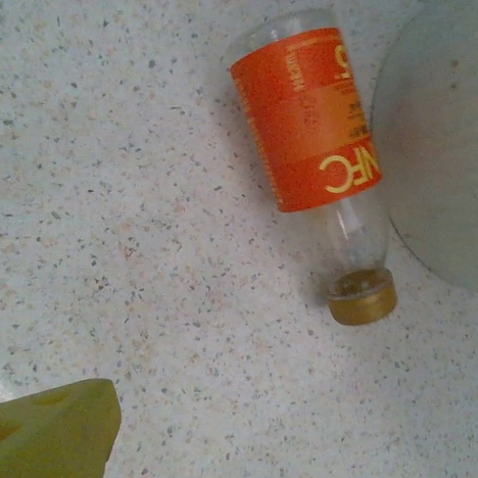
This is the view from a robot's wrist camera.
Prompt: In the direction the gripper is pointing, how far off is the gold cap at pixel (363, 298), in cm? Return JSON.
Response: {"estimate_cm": 11.1}

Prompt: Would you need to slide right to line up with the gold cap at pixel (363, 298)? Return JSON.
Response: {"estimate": true}

